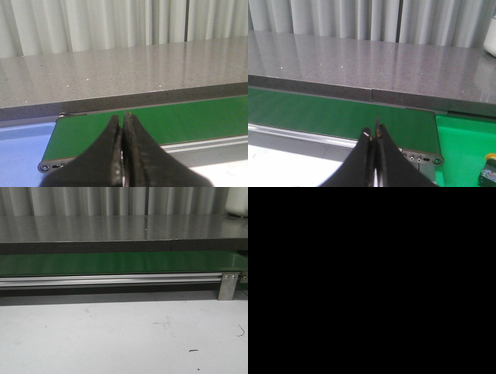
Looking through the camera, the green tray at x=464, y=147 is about 492 millimetres away.
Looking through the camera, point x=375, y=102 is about 582 millimetres away.
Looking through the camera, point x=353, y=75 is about 649 millimetres away.
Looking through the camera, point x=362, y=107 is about 511 millimetres away.
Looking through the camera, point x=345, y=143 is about 409 millimetres away.
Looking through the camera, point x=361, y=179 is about 64 millimetres away.
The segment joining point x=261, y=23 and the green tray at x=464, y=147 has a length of 1343 millimetres.
